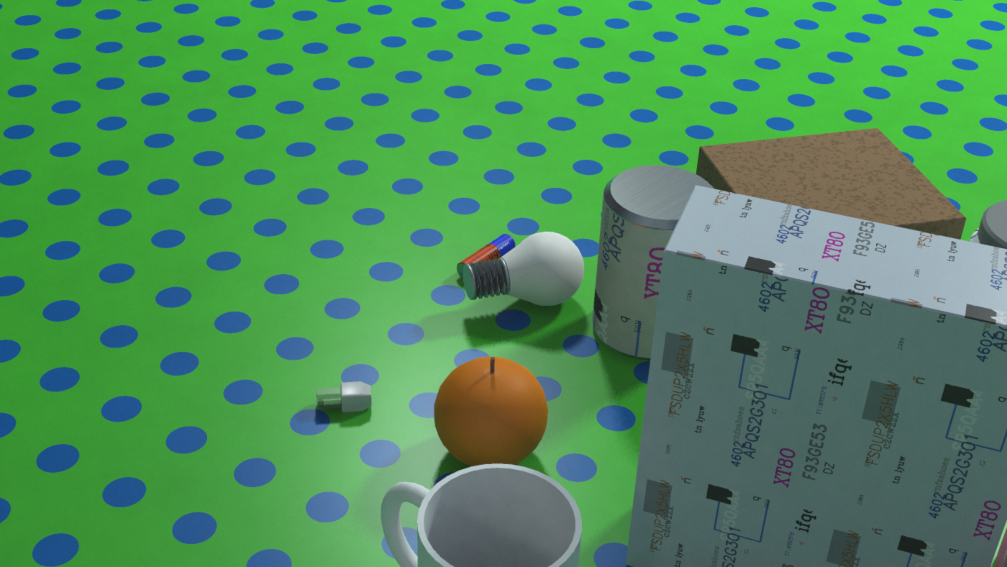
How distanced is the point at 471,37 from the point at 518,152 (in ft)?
0.73

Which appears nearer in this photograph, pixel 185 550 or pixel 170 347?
pixel 185 550

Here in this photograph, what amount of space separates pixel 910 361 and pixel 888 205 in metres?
0.34

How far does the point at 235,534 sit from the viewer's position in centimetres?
73.6

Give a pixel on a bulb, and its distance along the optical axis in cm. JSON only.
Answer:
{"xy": [529, 271], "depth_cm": 88.8}

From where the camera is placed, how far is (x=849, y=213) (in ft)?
2.96

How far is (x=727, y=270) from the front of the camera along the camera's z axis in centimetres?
59.9

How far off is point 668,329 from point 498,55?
658mm

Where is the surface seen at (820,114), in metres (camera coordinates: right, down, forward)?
(0.278, -0.148, 1.161)

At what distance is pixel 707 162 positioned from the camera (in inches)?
37.80

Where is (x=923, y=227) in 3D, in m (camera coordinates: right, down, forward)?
(0.285, -0.038, 0.897)

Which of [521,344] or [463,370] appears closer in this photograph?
[463,370]

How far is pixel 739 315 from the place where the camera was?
61.0cm

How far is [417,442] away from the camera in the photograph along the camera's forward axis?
0.80m

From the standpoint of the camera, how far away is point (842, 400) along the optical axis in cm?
61.6

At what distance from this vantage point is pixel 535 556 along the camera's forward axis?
678 mm

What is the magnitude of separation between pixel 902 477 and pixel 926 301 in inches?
3.86
